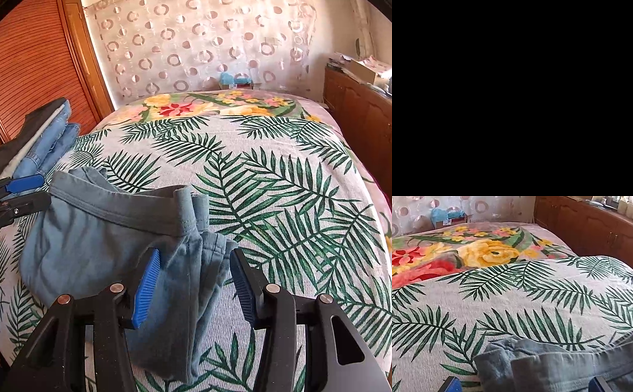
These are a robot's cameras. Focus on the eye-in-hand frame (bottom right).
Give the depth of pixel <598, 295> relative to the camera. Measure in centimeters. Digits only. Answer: 26.9
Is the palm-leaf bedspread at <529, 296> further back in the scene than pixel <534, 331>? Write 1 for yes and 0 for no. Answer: 1
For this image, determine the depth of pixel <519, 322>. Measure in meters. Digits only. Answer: 0.212
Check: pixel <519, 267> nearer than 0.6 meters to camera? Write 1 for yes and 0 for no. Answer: 1
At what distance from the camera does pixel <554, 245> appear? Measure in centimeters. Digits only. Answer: 105.8
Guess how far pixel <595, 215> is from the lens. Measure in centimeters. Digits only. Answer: 137.0
